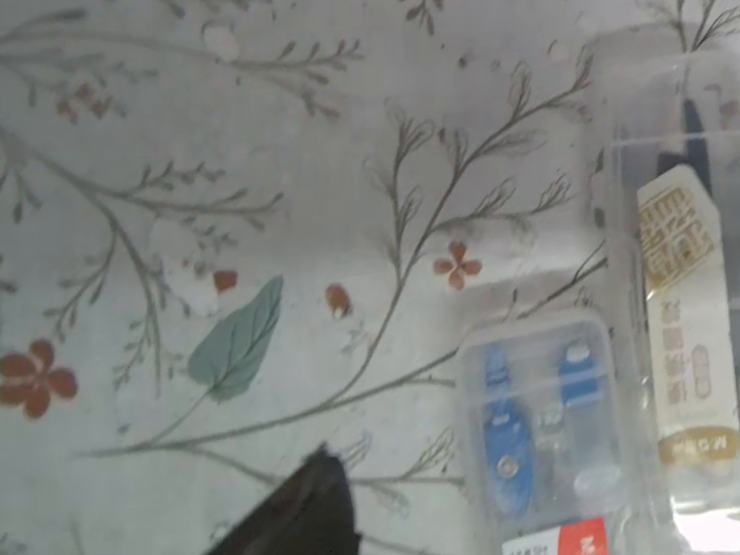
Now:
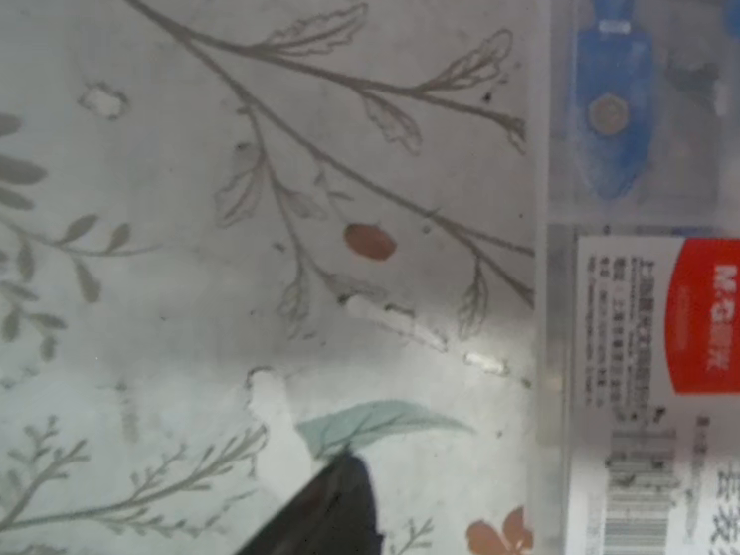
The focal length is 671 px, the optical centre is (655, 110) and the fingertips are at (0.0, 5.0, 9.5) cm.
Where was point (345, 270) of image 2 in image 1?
out of view
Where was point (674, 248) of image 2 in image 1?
[555, 534]
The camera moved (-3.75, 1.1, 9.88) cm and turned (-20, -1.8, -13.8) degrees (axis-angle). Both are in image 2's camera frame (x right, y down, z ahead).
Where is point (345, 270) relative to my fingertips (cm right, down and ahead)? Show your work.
In image 1: out of view, so can't triangulate
Depth by eye ≈ 10.9 cm
Right of the camera ≈ -5.0 cm
Down from the camera ≈ 2.4 cm
Offset = (right, down, depth) − fingertips = (-5.0, 2.4, 10.9) − (0.0, 5.0, 9.5) = (-5.0, -2.6, 1.4) cm
Between the fingers? no
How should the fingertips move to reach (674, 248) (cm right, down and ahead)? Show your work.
In image 1: (555, 534)
Lens distortion: small
With the camera's turn undone = (555, 534) rotated by (20, 1.8, 13.8) degrees = (529, 229)
Shift in x = 529 − 674 = -145 px
Pixels from centre = 529 − 655 = -126 px
Depth = (focal length × move right − pixels from centre × move ahead) / shift = (671 × (-3.75) − (-126) × 9.88) / (-145) = (-2516.25 − (-1244.88)) / (-145) = -1271.37 / (-145) = 8.8 cm
Right of the camera = (x − centre x) × depth / focal length = (674 − 655) × 8.8 / 671 = 0.2 cm
Down from the camera = (y − centre y) × depth / focal length = (248 − 110) × 8.8 / 671 = 1.8 cm
Offset = (right, down, depth) − fingertips = (0.2, 1.8, 8.8) − (0.0, 5.0, 9.5) = (0.2, -3.2, -0.7) cm
Between the fingers? no
